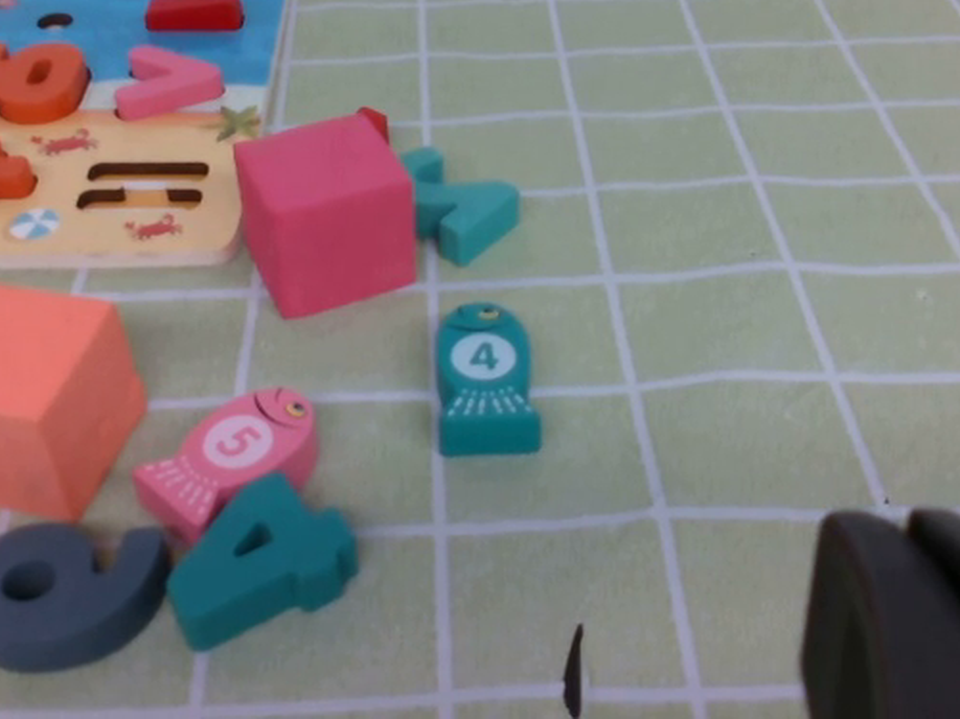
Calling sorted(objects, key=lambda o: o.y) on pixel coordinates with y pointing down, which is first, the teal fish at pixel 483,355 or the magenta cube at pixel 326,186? the magenta cube
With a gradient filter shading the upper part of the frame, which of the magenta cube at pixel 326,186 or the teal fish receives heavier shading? the magenta cube
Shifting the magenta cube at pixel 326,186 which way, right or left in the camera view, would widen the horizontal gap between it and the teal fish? left
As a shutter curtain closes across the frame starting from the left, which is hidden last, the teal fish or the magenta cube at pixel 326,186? the teal fish
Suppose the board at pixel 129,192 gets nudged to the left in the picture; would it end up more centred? no
